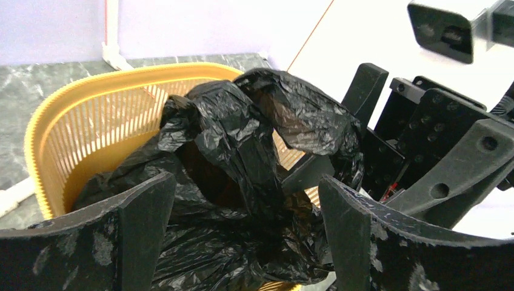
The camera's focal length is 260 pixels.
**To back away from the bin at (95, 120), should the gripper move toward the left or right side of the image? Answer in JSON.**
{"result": "right"}

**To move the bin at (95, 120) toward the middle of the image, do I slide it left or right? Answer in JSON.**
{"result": "right"}

